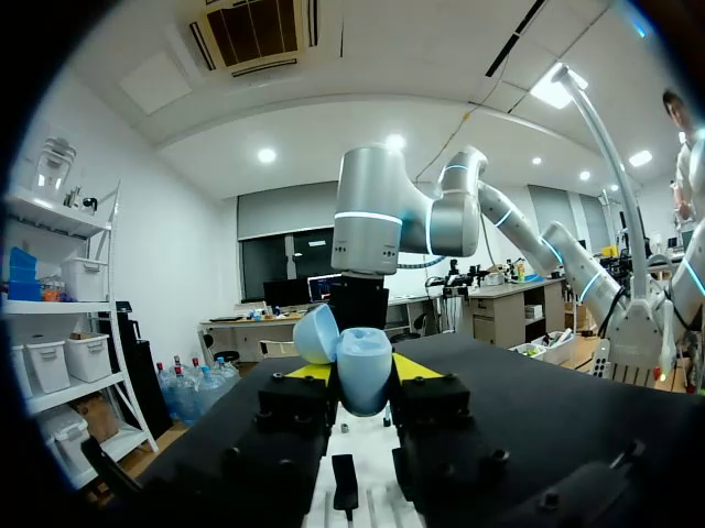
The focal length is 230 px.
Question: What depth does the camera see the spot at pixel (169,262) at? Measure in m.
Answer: 1.760 meters

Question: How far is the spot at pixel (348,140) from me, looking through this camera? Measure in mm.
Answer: 2242 millimeters

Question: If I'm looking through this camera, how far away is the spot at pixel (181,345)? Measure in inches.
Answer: 67.9 inches

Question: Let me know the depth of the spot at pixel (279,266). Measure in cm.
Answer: 313.7 centimeters

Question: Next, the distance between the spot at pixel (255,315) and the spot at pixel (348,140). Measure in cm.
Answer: 214.7 centimeters

